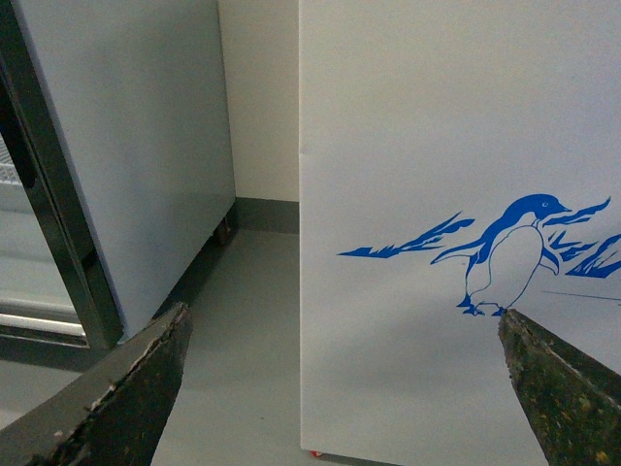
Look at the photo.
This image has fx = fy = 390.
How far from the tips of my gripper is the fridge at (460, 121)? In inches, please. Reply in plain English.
From the end effector fingertips to the fridge at (460, 121) it is 9.5 inches.
